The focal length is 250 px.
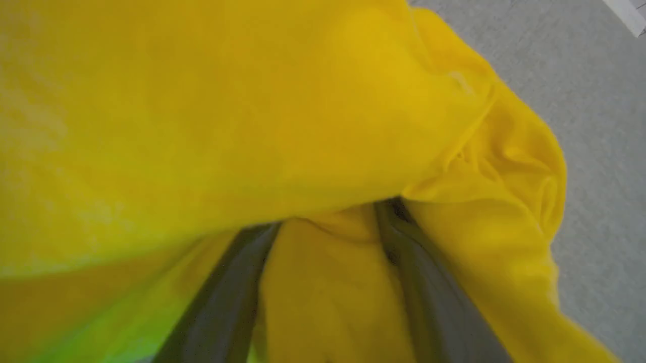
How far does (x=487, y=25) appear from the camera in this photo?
11.6cm

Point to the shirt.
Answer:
(252, 100)
